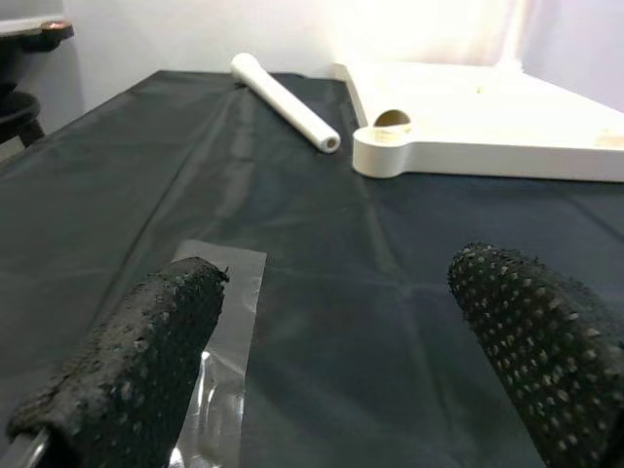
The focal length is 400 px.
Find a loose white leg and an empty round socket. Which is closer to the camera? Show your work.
Loose white leg: pixel (285, 100), depth ~ 50.4 cm
Empty round socket: pixel (391, 119), depth ~ 43.0 cm
Comparison: 43.0 < 50.4
Closer to the camera: empty round socket
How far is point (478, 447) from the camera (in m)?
0.158
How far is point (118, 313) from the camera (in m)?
0.068
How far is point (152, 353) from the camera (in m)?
0.064
